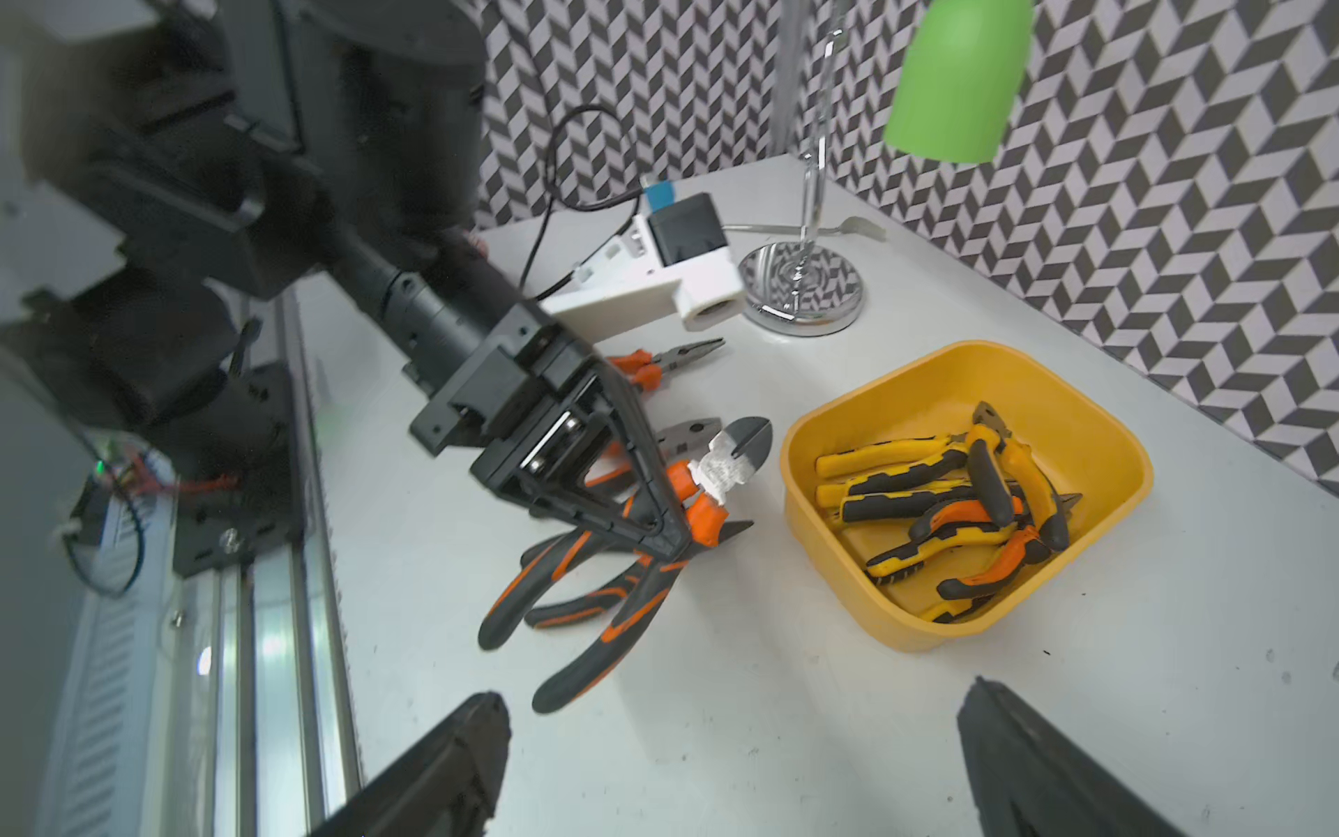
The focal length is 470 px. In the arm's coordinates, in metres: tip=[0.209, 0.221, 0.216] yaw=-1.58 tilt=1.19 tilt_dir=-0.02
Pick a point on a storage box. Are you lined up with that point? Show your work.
Storage box: pixel (923, 399)
Where the gripper would land if it went straight down: (683, 811)
Offset right in the image ~ 0.205 m
Offset up in the image ~ 0.274 m
Image right, in the arm's axes = (cos(yaw), sin(yaw)) = (cos(-1.58), sin(-1.58)) = (-0.009, -1.000)
Image up, in the arm's axes = (-sin(yaw), cos(yaw)) = (1.000, -0.009)
Move = offset right * image right + offset up * image up = 0.205 * (-0.009, -1.000) + 0.274 * (1.000, -0.009) = (0.272, -0.207) m
Goal = tip + move = (0.209, 0.221) + (0.272, -0.207) = (0.481, 0.014) m
Length of the move = sqrt(0.272**2 + (-0.207)**2) = 0.342 m
Lined up (within 0.02 m)? 0.342 >= 0.02, so no
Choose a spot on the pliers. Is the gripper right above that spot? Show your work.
Pliers: pixel (644, 367)
Where the gripper would land if it went straight down: (683, 811)
Offset right in the image ~ -0.043 m
Offset up in the image ~ 0.299 m
Image right, in the arm's axes = (cos(yaw), sin(yaw)) = (cos(-1.58), sin(-1.58)) = (-0.009, -1.000)
Image up, in the arm's axes = (-sin(yaw), cos(yaw)) = (1.000, -0.009)
Move = offset right * image right + offset up * image up = -0.043 * (-0.009, -1.000) + 0.299 * (1.000, -0.009) = (0.299, 0.040) m
Goal = tip + move = (0.209, 0.221) + (0.299, 0.040) = (0.508, 0.261) m
Length of the move = sqrt(0.299**2 + 0.040**2) = 0.302 m
Lined up (within 0.02 m)? 0.302 >= 0.02, so no
